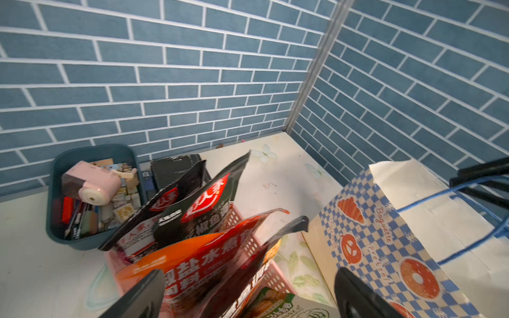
(1) L/R offset to the black packet near [197, 216] from the tips? Use a full sentence.
Solution: Centering the tool tip on the black packet near [197, 216] calls for a sideways translation of 0.074 m to the left.
(2) Estimate depth: the black packet near [197, 216]. Use a full sentence.
Solution: The distance between the lens and the black packet near [197, 216] is 0.254 m.
